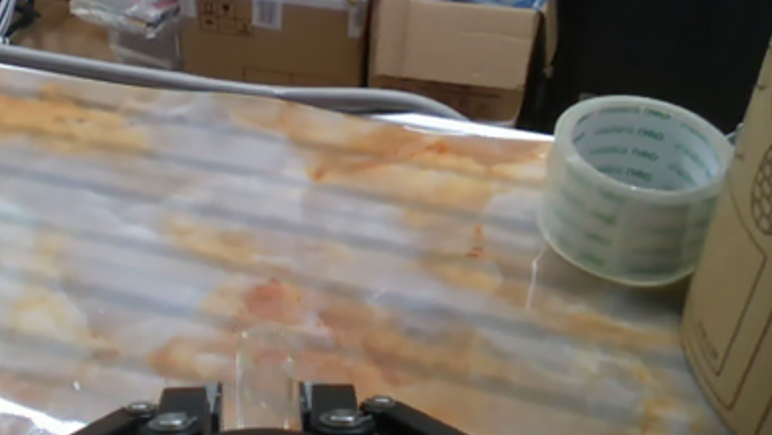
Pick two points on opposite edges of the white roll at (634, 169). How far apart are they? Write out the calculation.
Physical size ≈ 10.9 cm
Edge pixels: (601, 274), (656, 100)
Apparent size = sqrt((656 - 601)^2 + (274 - 100)^2) = 182 px
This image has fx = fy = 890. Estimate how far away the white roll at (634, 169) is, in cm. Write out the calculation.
Distance from the camera = focal length * physical size / apparent size = 890 * 10.9 / 182 = 53.3 cm
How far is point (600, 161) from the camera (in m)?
0.538
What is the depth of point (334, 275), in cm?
49.8
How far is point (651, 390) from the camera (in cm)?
43.7
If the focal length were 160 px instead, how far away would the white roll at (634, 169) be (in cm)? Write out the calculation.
Distance from the camera = focal length * physical size / apparent size = 160 * 10.9 / 182 = 9.6 cm
